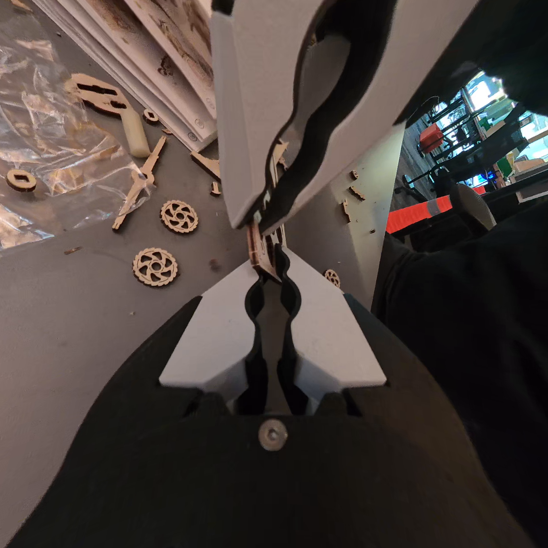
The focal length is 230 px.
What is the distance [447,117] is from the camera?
4234 millimetres

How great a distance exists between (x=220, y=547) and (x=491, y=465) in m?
0.263

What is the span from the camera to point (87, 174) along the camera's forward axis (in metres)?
0.117

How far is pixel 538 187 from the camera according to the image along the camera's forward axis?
1.517m

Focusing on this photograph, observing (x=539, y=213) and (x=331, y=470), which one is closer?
(x=331, y=470)

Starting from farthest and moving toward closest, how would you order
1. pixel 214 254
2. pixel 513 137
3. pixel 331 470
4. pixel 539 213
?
pixel 513 137 > pixel 539 213 > pixel 214 254 > pixel 331 470

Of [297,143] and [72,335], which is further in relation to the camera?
[297,143]

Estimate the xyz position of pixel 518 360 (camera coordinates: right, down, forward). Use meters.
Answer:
(0.192, 0.068, 0.182)

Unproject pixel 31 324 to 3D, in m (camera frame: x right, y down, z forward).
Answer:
(-0.096, 0.020, 0.092)

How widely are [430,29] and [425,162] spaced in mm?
4798

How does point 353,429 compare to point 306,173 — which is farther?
point 306,173

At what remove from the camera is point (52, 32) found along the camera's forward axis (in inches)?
5.06

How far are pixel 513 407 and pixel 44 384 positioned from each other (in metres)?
0.293

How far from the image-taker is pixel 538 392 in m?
0.171

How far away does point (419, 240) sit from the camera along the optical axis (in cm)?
218.7

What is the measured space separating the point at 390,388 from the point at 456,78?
2136 millimetres

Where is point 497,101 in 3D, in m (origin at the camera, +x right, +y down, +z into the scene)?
(3.536, -2.735, 3.664)

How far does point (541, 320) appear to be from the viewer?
0.603ft

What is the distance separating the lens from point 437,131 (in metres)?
3.727

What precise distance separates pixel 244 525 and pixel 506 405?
0.794 ft

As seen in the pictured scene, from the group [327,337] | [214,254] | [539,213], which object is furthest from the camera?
[539,213]

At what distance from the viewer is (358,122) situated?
3.02 inches

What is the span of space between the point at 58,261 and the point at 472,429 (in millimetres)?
310
